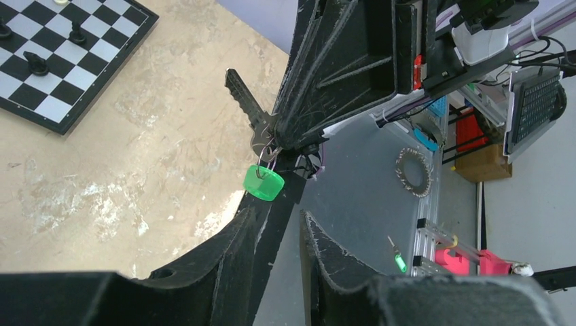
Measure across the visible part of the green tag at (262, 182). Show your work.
True size ≈ 1.6 cm
Edge pixels: (256, 197), (269, 169)
Apparent size = √((269 − 256)² + (197 − 169)²) = 31 px
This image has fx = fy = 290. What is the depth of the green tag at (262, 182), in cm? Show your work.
Distance from the camera = focal length × true size / apparent size = 290 × 1.6 / 31 = 15.0 cm
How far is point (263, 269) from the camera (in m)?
0.579
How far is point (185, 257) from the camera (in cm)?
8.5
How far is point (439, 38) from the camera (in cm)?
46.7
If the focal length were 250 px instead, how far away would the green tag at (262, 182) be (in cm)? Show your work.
Distance from the camera = focal length × true size / apparent size = 250 × 1.6 / 31 = 12.9 cm
